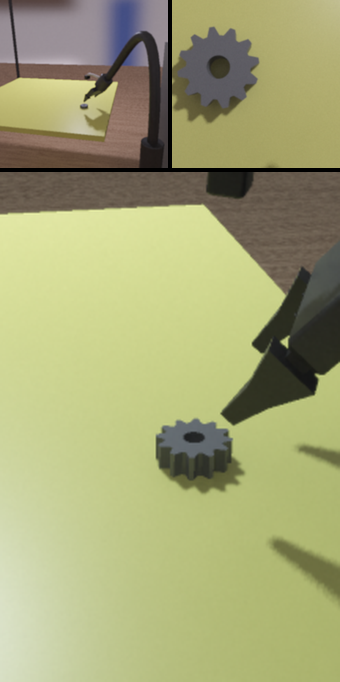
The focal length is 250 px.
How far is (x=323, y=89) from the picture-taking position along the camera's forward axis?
17.2cm

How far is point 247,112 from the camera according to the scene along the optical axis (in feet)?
0.559

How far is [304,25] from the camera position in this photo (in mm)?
172

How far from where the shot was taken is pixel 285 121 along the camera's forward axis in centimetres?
17.1

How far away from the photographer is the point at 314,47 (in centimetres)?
17.2

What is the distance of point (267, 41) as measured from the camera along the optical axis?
0.171 meters

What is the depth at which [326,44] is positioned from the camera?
0.173 m

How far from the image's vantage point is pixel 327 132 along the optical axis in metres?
0.172
